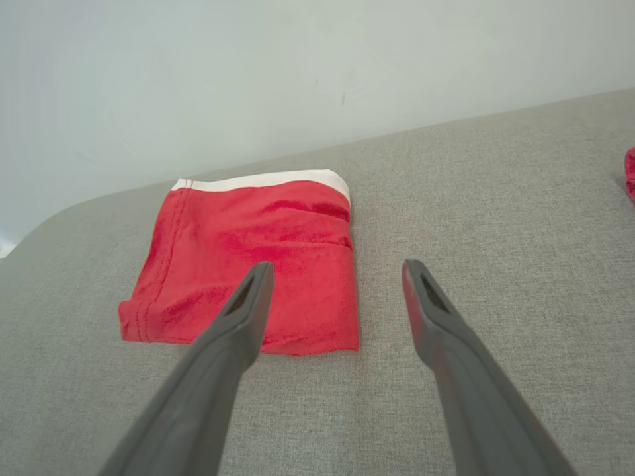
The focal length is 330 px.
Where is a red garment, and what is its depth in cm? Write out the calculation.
Position in the image: (239, 222)
Endpoints: (140, 274), (352, 259)
Size in the image = √((352 − 140)² + (274 − 259)²) = 213 px
Real size ≈ 15.3 cm
Depth = focal length × real size / size in the image = 330 × 15.3 / 213 = 23.7 cm
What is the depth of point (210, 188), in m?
0.287
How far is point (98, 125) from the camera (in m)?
0.612
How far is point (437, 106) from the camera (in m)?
0.513
